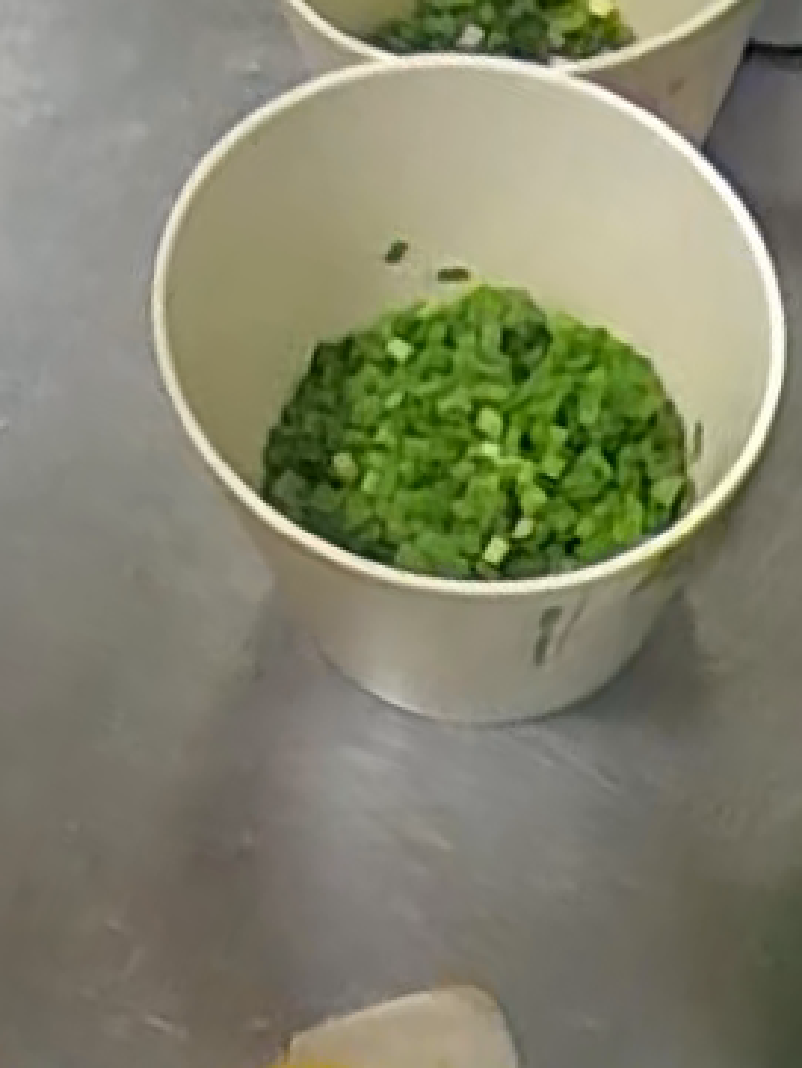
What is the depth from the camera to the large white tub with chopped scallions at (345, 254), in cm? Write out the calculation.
Opposite edges: (459, 55), (464, 726)
Real size across the view ≈ 17.2 cm
Apparent size = √((464 − 459)² + (726 − 55)²) = 671 px
Focal length ≈ 1830 px
Distance from the camera = focal length × real size ÷ apparent size = 1830 × 17.2 ÷ 671 = 46.9 cm
